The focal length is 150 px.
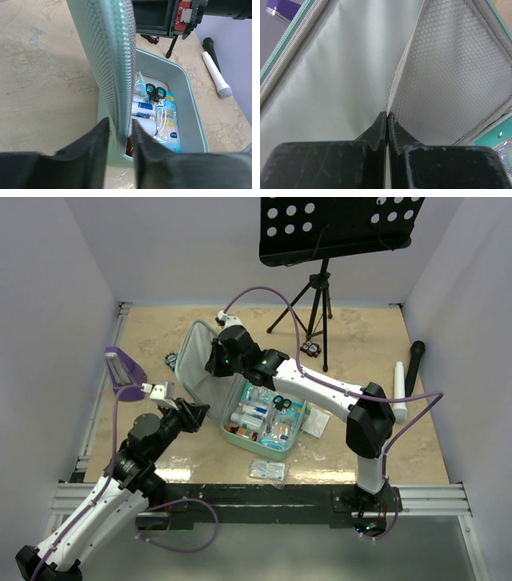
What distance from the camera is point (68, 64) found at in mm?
349

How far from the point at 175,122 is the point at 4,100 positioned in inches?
14.60

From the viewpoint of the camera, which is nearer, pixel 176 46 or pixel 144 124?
pixel 144 124

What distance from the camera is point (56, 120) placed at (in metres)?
0.282

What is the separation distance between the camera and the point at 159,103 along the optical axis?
39.9 centimetres

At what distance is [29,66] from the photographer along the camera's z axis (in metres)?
0.301

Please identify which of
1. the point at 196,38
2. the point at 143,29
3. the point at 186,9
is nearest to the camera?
the point at 186,9

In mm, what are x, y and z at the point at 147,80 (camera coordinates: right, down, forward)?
(53, -40, 420)

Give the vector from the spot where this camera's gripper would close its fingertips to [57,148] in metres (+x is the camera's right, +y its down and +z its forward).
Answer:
(-0.114, 0.068, 0.115)

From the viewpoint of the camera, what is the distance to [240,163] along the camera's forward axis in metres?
0.032

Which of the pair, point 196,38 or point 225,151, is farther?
point 196,38

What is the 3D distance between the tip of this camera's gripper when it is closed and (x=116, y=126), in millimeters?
30

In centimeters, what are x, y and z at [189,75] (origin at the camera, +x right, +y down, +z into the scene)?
(23.5, -7.8, 59.0)

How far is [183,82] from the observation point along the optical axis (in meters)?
0.408

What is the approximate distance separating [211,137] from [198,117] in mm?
182

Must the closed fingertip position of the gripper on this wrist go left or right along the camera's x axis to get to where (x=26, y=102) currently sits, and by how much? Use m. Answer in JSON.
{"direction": "left", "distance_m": 0.174}

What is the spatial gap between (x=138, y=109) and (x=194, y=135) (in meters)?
0.149

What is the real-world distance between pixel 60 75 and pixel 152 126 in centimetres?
22.5

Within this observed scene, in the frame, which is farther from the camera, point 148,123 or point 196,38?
point 196,38

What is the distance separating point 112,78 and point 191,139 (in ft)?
1.093

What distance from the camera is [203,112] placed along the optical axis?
52.5cm

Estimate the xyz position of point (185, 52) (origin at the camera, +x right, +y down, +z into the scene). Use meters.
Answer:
(0.245, -0.185, 0.656)

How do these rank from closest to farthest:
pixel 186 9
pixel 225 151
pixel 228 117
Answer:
pixel 186 9, pixel 225 151, pixel 228 117

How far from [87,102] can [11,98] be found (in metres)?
0.133

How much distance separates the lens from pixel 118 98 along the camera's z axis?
96mm

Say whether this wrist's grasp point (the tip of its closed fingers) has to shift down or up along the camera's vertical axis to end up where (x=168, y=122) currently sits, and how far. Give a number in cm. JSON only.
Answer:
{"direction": "down", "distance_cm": 4.2}

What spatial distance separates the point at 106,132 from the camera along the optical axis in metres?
0.119
